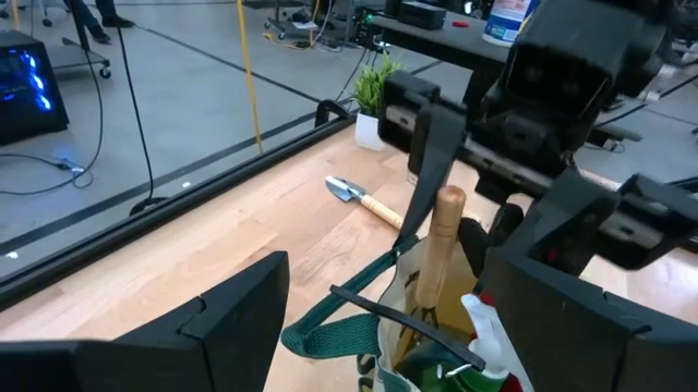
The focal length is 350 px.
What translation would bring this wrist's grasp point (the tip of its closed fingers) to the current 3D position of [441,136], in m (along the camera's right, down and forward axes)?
(0.040, -0.054, 0.089)

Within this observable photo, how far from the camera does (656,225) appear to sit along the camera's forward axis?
177 millimetres

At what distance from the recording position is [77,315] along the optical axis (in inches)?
12.66

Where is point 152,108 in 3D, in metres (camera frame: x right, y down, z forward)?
(-1.391, -0.635, 2.443)

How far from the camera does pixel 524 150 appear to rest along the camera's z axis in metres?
0.20

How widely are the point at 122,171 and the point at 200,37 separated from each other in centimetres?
264.0

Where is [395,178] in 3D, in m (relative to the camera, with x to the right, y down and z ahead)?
(0.075, -0.037, 0.610)

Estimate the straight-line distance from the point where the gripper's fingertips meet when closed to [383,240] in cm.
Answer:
37.1

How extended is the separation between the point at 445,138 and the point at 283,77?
3456mm

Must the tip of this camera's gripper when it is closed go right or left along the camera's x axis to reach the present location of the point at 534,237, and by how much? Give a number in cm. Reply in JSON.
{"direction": "right", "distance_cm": 7.8}

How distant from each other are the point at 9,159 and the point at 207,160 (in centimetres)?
93.2

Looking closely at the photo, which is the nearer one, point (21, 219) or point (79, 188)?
point (21, 219)

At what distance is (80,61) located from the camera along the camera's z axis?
8.190 feet

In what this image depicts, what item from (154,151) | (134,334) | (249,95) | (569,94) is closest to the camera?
(134,334)

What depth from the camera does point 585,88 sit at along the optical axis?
0.559ft

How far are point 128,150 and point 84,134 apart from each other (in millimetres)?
312

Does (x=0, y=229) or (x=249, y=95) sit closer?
(x=0, y=229)

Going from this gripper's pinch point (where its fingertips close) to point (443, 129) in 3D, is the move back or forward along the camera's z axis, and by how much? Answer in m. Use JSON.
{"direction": "forward", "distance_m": 0.088}

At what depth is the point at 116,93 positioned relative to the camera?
251.8 cm

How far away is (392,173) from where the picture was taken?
62.1cm

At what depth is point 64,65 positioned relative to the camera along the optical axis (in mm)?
2402

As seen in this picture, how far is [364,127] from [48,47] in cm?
315.3

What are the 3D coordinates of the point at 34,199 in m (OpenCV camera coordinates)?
(-1.429, 0.002, 1.572)

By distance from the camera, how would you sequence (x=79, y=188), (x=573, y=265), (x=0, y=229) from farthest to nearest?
(x=79, y=188)
(x=0, y=229)
(x=573, y=265)

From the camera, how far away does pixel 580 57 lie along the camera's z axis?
160 millimetres

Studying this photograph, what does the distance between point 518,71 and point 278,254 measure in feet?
0.53

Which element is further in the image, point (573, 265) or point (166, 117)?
point (166, 117)
